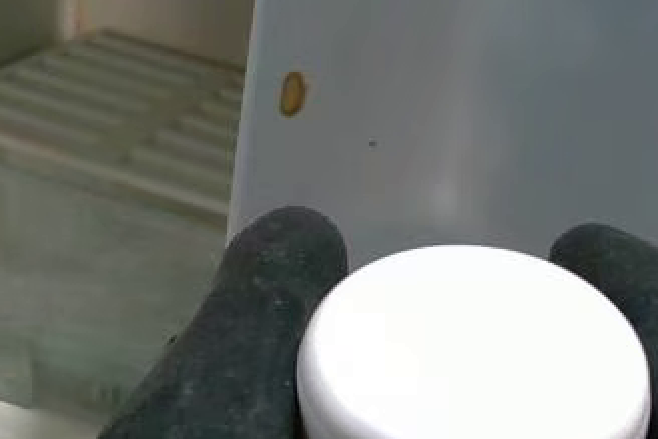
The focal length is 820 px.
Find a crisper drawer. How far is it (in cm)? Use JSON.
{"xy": [53, 191], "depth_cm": 57.7}
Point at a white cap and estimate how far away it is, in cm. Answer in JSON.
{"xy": [472, 381], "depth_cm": 6.2}
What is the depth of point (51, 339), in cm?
64.9
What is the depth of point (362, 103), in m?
0.262
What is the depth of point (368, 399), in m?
0.060
